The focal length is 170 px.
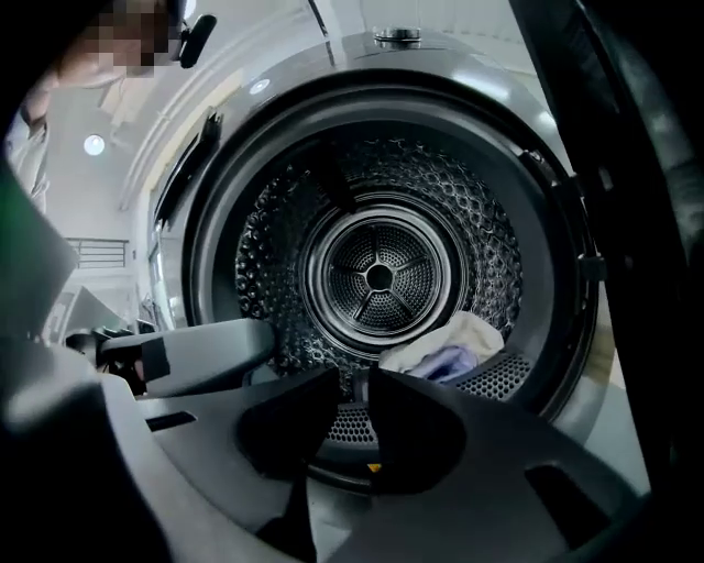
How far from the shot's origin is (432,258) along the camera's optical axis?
0.533 meters

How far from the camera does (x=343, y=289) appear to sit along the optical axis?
62.2 cm

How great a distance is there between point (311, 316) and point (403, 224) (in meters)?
0.459

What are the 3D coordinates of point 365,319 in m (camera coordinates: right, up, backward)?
(0.049, -0.128, -0.610)

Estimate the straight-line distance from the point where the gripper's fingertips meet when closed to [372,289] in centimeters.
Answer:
50.1

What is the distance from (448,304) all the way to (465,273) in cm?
11.8

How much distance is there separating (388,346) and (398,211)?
47.4 cm

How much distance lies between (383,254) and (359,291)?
16.2 centimetres

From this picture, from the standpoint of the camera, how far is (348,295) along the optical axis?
62.1 centimetres

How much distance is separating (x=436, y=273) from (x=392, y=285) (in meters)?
0.159

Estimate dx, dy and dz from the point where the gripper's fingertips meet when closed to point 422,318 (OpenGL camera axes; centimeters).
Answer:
(25.6, -6.4, -45.1)

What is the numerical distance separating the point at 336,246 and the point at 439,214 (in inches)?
14.70

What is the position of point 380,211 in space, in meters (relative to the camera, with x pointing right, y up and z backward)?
(0.095, 0.254, -0.543)

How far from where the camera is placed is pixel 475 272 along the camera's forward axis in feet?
1.506

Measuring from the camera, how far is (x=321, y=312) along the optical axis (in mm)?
617

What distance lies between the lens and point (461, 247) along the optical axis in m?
0.474

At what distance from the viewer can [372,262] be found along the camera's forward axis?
23.20 inches

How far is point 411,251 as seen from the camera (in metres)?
0.553

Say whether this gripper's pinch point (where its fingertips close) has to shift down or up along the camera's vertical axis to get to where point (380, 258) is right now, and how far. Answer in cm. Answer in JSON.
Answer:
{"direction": "up", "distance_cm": 14.7}

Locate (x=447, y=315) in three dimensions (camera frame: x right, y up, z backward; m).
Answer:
(0.322, -0.102, -0.519)

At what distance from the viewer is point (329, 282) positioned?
627mm
